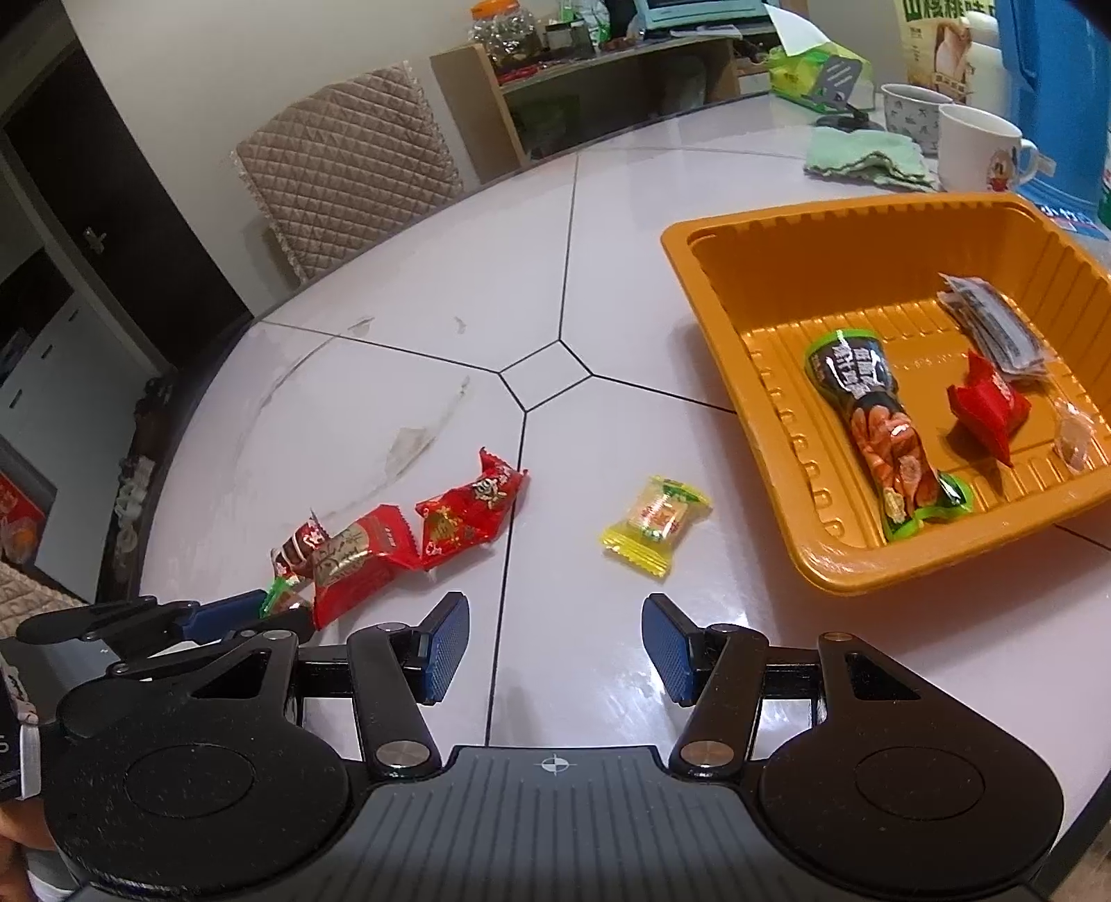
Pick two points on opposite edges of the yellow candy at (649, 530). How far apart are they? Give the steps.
Actual span ≈ 4.3 cm
Endpoints: (628, 564), (680, 482)
Apparent span = √((680 − 628)² + (564 − 482)²) = 97 px
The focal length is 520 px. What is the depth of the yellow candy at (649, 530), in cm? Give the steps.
Distance = focal length × actual span / apparent span = 520 × 4.3 / 97 = 23.1 cm
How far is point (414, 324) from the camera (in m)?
0.396
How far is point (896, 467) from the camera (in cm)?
18.5
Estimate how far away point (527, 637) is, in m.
0.216
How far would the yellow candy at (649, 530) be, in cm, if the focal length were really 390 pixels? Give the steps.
Distance = focal length × actual span / apparent span = 390 × 4.3 / 97 = 17.3 cm
